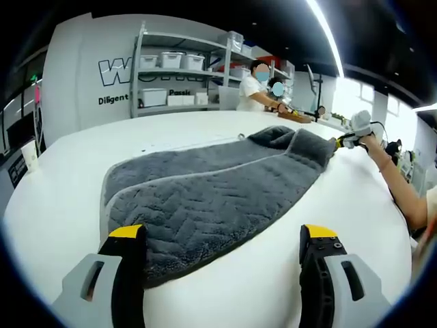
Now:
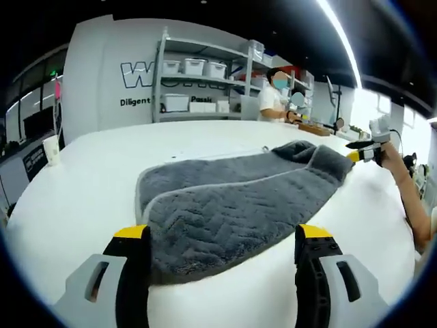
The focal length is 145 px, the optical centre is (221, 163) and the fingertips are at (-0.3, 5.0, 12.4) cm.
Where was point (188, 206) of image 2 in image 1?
[149, 201]
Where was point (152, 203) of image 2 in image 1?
[114, 199]
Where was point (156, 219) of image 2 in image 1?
[116, 217]
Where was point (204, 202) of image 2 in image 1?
[166, 196]
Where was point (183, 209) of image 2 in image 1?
[143, 205]
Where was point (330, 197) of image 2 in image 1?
[313, 184]
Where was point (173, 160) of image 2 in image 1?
[142, 153]
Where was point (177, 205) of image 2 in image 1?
[139, 200]
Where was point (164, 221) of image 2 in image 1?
[125, 220]
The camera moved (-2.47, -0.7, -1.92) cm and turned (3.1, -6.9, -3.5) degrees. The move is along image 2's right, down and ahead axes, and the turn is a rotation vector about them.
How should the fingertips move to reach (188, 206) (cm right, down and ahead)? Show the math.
In image 1: (149, 201)
Lens distortion: too large to triangulate
Estimated depth ≈ 16.5 cm
Right of the camera ≈ -3.9 cm
Down from the camera ≈ 5.0 cm
From the fingertips = (right, down, depth) - fingertips = (-3.9, 5.0, 16.5) - (-0.3, 5.0, 12.4) = (-3.6, 0.0, 4.1) cm
Between the fingers? no
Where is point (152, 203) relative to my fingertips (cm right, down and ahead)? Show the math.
In image 1: (114, 199)
Lens distortion: too large to triangulate
Estimated depth ≈ 16.3 cm
Right of the camera ≈ -8.6 cm
Down from the camera ≈ 5.0 cm
From the fingertips = (right, down, depth) - fingertips = (-8.6, 5.0, 16.3) - (-0.3, 5.0, 12.4) = (-8.3, 0.0, 3.9) cm
Between the fingers? no
